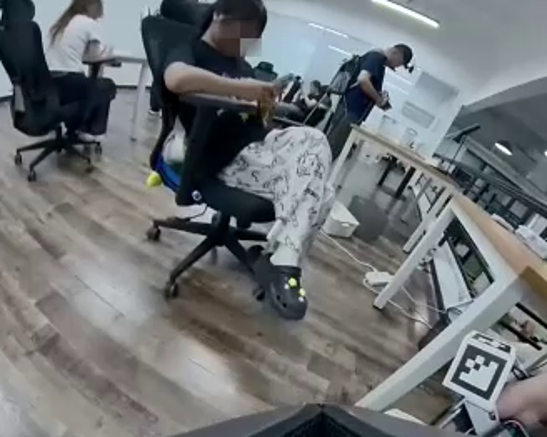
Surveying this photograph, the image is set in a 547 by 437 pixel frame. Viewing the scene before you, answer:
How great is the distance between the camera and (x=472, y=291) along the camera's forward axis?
129.1 cm

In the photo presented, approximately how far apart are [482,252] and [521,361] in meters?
1.448

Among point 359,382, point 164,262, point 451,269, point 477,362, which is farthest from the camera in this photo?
point 451,269

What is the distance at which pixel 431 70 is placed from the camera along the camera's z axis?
168.59 inches

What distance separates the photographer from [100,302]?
2.710 ft

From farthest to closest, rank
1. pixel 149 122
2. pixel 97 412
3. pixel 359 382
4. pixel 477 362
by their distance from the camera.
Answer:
pixel 149 122 > pixel 359 382 > pixel 97 412 > pixel 477 362

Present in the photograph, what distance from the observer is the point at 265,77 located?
4518 millimetres

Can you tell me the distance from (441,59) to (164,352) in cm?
610.9

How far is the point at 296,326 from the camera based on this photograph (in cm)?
98.2

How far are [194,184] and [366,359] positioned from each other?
0.962m

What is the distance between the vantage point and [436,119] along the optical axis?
4.601 meters

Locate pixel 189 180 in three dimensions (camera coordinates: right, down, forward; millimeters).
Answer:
(-265, -122, 812)

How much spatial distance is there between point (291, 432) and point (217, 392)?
30.22 inches

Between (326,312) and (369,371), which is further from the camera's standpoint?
(326,312)

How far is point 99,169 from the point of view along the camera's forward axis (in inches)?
66.11

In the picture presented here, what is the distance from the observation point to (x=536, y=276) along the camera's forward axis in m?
0.309

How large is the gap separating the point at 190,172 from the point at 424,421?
128.3cm

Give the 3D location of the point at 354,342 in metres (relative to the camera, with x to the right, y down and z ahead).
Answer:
(0.352, 0.545, 0.976)

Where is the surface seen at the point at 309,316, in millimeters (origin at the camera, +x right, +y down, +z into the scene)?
(154, 434, 1057)

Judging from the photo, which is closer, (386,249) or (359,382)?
(359,382)

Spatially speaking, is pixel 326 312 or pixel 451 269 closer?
pixel 326 312

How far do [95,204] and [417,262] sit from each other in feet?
5.671

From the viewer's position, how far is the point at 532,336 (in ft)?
3.399
